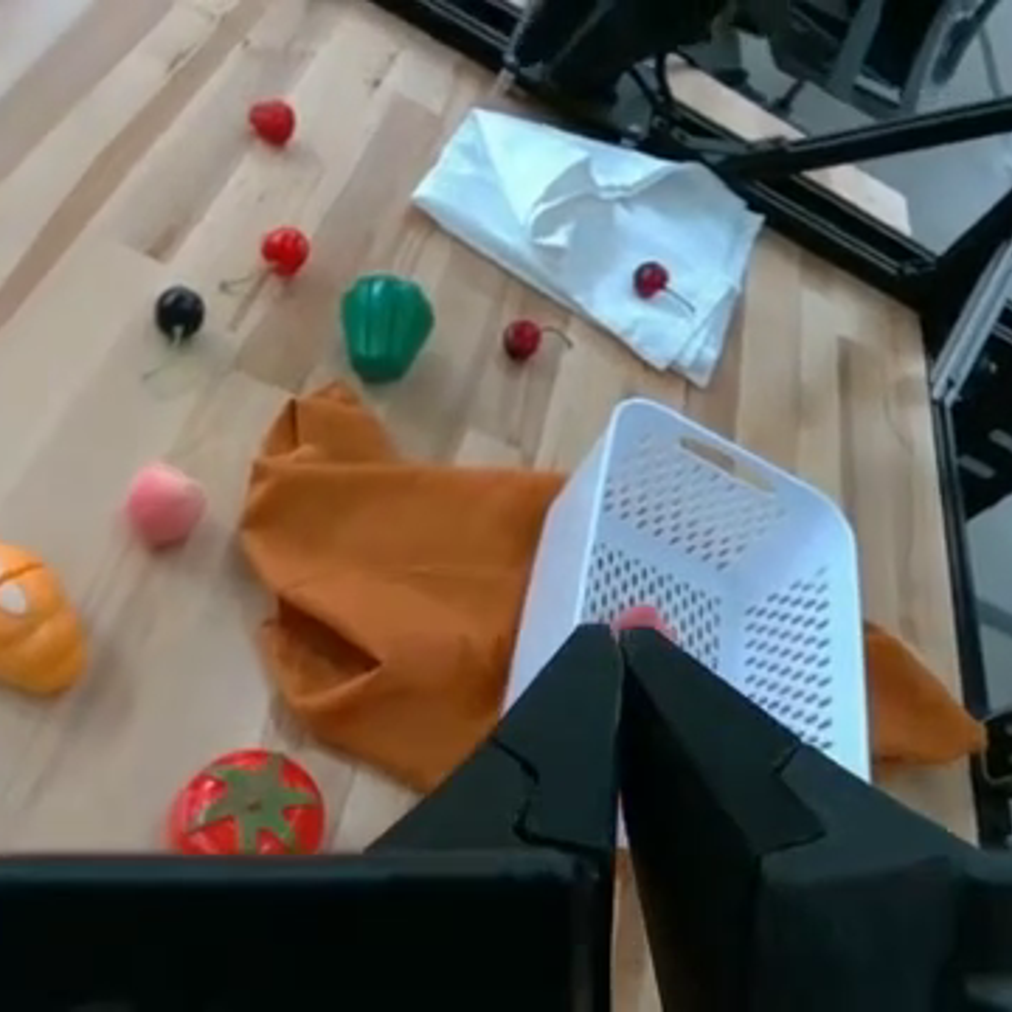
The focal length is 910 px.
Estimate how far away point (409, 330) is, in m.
0.482
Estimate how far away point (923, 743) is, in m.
0.503
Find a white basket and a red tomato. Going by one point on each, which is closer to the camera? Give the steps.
White basket: pixel (690, 532), depth ≈ 51.1 cm
Red tomato: pixel (245, 811), depth ≈ 31.7 cm
Compare the depths: 31.7 < 51.1
Closer: red tomato
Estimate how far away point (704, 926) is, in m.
0.070
